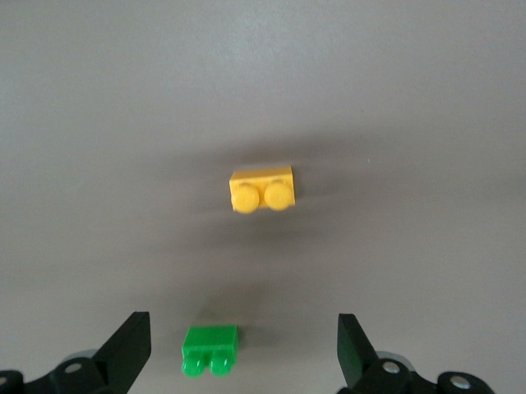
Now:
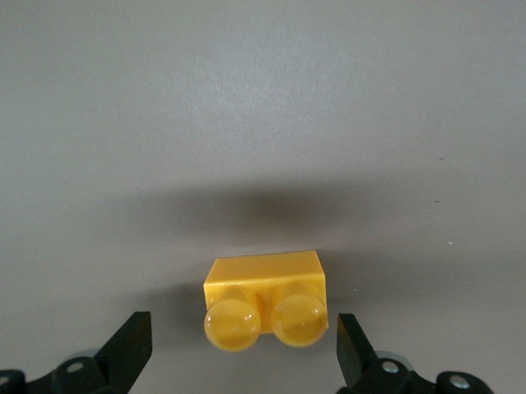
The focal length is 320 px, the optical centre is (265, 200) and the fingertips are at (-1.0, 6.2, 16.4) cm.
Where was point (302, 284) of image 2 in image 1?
[281, 180]
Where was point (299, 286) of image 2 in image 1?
[279, 180]
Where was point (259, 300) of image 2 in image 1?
[258, 190]
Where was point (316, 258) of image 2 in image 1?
[290, 168]
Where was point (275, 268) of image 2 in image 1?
[267, 173]
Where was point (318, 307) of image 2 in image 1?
[288, 191]
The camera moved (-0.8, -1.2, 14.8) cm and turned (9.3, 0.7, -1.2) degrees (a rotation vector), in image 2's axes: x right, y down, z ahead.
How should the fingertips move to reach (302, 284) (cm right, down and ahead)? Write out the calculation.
Match in image 1: (281, 180)
Lens distortion: small
With the camera's turn undone = (281, 180) rotated by (-9.3, -0.7, 1.2) degrees = (277, 232)
Disparity in y = 232 - 284 = -52 px
Pixels from centre = 232 - 200 = 32 px
Depth = (focal length × move down - pixels from centre × move ahead) / disparity = (320 × (-1.2) - 32 × 14.8) / (-52) = (-384 - 473.6) / (-52) = -857.6 / (-52) = 16.5 cm
Right of the camera = (x - centre x) × depth / focal length = (302 - 265) × 16.5 / 320 = 1.9 cm
Down from the camera = (y - centre y) × depth / focal length = (284 - 200) × 16.5 / 320 = 4.3 cm
Offset = (right, down, depth) - fingertips = (1.9, 4.3, 16.5) - (-1.0, 6.2, 16.4) = (2.9, -1.9, 0.1) cm
Between the fingers? no
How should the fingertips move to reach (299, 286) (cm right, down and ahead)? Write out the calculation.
Match in image 1: (279, 180)
Lens distortion: small
With the camera's turn undone = (279, 180) rotated by (-9.3, -0.7, 1.2) degrees = (275, 232)
Disparity in y = 232 - 286 = -54 px
Pixels from centre = 232 - 200 = 32 px
Depth = (focal length × move down - pixels from centre × move ahead) / disparity = (320 × (-1.2) - 32 × 14.8) / (-54) = (-384 - 473.6) / (-54) = -857.6 / (-54) = 15.9 cm
Right of the camera = (x - centre x) × depth / focal length = (299 - 265) × 15.9 / 320 = 1.7 cm
Down from the camera = (y - centre y) × depth / focal length = (286 - 200) × 15.9 / 320 = 4.3 cm
Offset = (right, down, depth) - fingertips = (1.7, 4.3, 15.9) - (-1.0, 6.2, 16.4) = (2.7, -1.9, -0.5) cm
Between the fingers? no
